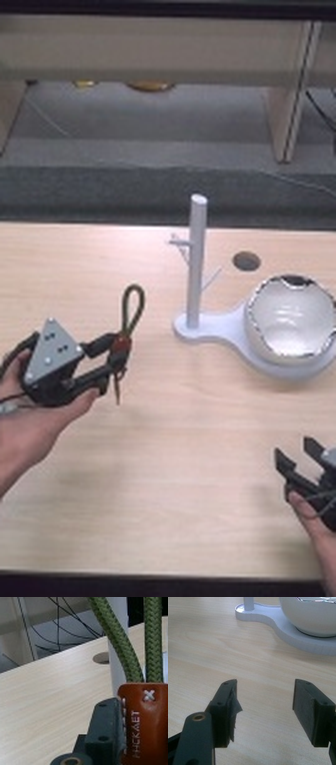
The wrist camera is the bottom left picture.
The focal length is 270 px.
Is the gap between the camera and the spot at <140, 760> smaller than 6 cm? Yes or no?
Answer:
No
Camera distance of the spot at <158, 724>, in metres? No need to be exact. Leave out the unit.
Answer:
0.09
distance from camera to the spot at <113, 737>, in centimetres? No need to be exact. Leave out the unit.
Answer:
8
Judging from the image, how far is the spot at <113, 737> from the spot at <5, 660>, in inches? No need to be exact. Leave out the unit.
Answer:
82
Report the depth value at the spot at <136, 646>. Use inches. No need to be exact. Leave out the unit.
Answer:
19
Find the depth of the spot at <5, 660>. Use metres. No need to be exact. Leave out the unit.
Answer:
2.08
